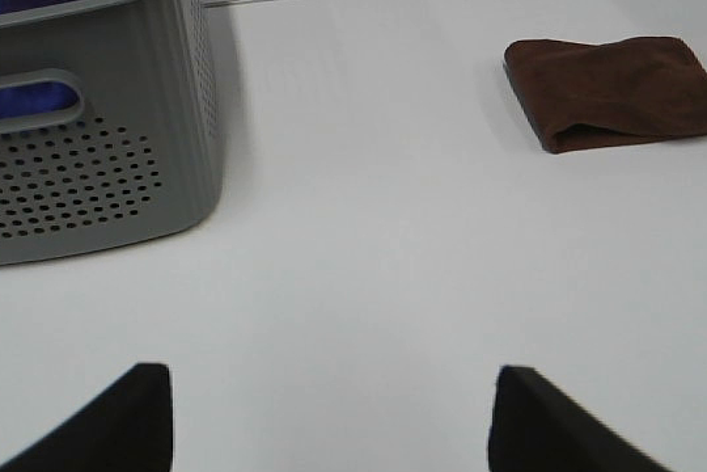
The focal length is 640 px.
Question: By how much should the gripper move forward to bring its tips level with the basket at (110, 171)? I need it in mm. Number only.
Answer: 293

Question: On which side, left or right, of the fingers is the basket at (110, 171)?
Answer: left

